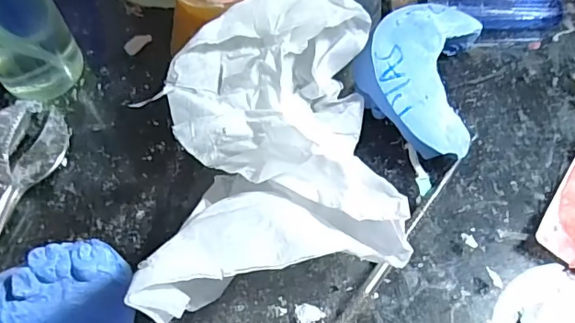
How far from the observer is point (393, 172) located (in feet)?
0.682

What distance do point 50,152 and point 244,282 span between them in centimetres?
9.3

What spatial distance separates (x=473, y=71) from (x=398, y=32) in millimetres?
49

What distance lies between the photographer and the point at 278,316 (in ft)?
0.599

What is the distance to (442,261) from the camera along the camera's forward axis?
19.1cm

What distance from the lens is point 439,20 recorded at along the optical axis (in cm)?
21.1

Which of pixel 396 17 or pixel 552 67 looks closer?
pixel 396 17

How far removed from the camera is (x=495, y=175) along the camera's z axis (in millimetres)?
208

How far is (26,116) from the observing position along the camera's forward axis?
0.216 meters

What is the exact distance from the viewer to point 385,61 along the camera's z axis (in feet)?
0.648

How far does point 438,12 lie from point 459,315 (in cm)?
12.1

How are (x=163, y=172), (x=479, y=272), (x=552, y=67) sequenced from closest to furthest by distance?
(x=479, y=272) < (x=163, y=172) < (x=552, y=67)

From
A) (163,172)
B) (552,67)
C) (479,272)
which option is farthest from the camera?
(552,67)

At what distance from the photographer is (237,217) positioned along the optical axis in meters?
0.157

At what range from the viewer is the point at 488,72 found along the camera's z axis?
23.1 cm

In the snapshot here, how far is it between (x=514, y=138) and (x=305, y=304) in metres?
0.114

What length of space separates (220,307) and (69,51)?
127 mm

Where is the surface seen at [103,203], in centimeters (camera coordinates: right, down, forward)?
(-7.1, 1.6, 20.3)

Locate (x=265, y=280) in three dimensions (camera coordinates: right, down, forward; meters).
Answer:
(-0.008, 0.044, 0.189)

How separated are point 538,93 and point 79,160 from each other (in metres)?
0.198

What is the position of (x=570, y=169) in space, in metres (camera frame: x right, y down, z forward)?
(0.115, 0.003, 0.206)

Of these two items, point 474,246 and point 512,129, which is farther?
point 512,129

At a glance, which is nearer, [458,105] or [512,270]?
[512,270]
